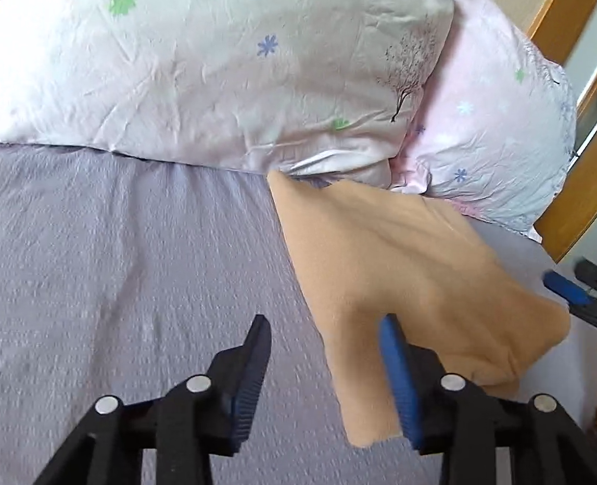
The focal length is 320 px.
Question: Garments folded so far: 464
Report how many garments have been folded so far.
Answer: So far, 464 garments have been folded.

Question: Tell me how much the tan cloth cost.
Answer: Can't tell from the photo.

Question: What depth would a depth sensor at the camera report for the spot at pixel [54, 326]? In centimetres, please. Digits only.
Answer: 13.8

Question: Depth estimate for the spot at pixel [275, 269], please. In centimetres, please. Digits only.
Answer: 24.4

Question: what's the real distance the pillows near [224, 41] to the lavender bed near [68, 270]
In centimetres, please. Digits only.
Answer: 21.1

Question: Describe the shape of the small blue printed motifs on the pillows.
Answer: They are shaped like little flowers with several petals.

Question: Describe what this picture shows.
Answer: A tan piece of fabric lies loosely folded on a greyish-purple bed in front of light patterned pillows, with dark gripper fingers in the foreground.

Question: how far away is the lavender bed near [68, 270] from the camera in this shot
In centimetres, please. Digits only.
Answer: 16.8

